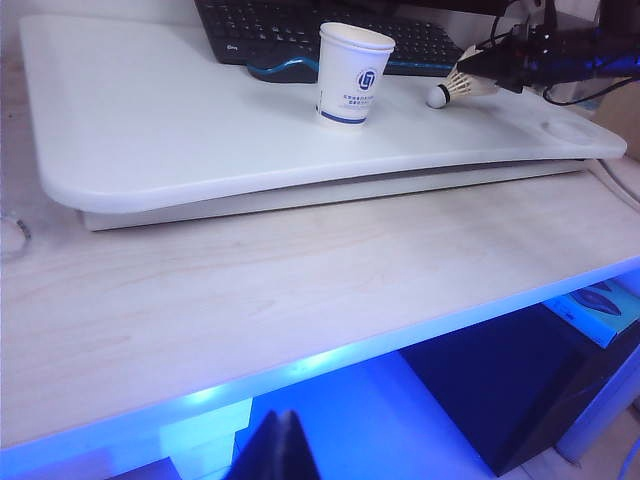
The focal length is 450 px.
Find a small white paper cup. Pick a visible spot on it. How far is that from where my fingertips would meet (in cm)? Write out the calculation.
Where the fingertips would meet: pixel (284, 423), depth ≈ 9.5 cm
Small white paper cup: pixel (354, 52), depth ≈ 42.4 cm
Ahead = object depth - fingertip depth = 42.4 - 9.5 = 32.9 cm
Right of the fingertips ≈ 3.3 cm
Down from the fingertips ≈ -21.4 cm
Distance = √(ahead² + right² + down²) = √(32.9² + 3.3² + (-21.4)²) = 39.4 cm
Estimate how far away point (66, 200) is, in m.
0.304
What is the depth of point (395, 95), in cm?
60.7
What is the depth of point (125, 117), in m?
0.394
